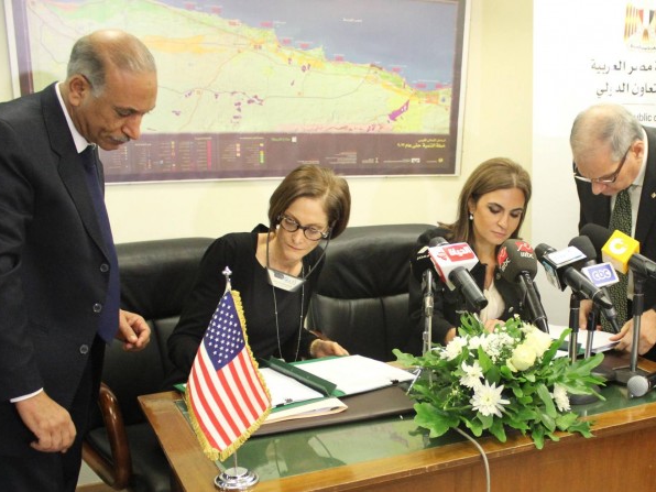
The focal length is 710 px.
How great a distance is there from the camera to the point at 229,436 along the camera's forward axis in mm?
1460

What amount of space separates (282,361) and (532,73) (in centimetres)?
228

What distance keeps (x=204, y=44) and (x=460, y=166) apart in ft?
4.60

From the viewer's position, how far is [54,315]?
1.66 m

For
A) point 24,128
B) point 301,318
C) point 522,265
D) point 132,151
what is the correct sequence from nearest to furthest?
1. point 24,128
2. point 522,265
3. point 301,318
4. point 132,151

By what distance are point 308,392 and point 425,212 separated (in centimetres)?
184

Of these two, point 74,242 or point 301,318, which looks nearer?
point 74,242

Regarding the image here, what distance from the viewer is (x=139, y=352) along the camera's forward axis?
2516 millimetres

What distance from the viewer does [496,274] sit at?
256 cm

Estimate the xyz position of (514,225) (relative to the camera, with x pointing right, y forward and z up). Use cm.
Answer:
(68, 256, 8)

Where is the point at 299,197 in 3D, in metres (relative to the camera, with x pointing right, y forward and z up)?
(-0.09, 2.28, 0.15)

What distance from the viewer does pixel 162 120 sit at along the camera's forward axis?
9.49ft

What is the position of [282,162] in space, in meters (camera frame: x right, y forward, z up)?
(-0.20, 3.15, 0.37)

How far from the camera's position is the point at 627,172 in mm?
2424

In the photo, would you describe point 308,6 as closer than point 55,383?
No

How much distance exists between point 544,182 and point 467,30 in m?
0.83

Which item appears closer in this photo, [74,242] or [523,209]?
[74,242]

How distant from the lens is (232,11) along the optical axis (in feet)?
9.59

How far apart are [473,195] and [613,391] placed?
2.91ft

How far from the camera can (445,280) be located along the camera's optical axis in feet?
6.03

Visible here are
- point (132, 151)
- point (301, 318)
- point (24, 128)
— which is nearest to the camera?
point (24, 128)

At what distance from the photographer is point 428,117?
3433 millimetres

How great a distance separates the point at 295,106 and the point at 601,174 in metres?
1.36
